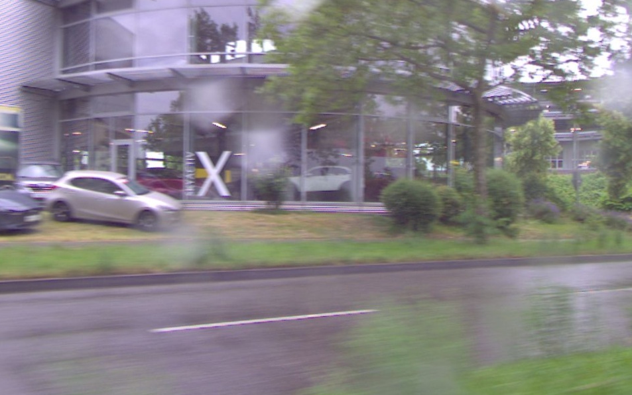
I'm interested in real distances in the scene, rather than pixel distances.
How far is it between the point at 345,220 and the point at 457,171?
5652 mm

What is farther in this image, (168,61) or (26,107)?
(26,107)

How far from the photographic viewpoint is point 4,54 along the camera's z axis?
26243 millimetres

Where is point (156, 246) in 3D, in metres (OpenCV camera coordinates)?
(-2.95, 0.88, 11.80)

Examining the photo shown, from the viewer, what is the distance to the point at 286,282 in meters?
11.6

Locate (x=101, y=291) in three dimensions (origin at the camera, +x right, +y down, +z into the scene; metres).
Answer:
(-3.26, 1.38, 9.62)

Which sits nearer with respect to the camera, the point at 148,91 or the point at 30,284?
the point at 30,284

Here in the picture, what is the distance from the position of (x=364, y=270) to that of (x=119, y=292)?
446 centimetres

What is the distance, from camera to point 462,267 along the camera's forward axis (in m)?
13.2

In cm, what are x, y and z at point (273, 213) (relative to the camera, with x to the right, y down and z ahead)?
(-144, 50, 2170)

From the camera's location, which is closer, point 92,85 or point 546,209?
point 92,85

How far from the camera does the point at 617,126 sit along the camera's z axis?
3420cm

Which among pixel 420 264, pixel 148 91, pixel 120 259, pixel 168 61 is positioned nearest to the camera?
pixel 120 259

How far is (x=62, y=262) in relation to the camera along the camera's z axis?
956 cm

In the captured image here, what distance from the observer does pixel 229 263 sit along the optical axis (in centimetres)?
1099

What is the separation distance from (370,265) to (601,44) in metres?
9.30

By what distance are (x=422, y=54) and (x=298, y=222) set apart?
245 inches

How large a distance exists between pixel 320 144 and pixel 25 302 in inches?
1731

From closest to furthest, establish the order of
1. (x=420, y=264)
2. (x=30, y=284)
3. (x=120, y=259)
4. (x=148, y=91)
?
(x=30, y=284) → (x=120, y=259) → (x=420, y=264) → (x=148, y=91)

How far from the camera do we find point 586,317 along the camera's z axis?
559 cm

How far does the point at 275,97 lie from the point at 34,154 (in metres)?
16.8

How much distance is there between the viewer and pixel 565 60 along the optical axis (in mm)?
18504

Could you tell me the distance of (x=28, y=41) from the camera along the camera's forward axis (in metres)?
27.1
